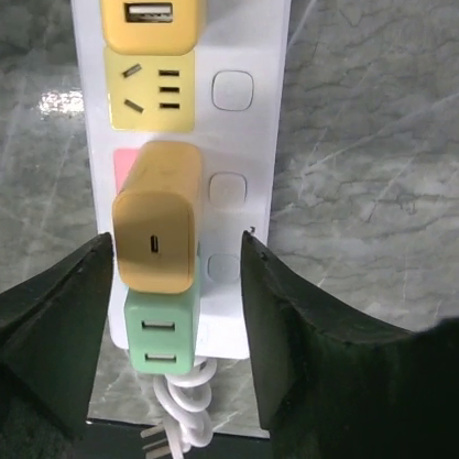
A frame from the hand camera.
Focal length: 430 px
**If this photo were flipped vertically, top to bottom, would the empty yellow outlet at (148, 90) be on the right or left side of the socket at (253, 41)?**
left

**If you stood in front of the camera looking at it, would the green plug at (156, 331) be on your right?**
yes

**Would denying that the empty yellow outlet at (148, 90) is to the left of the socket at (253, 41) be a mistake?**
yes

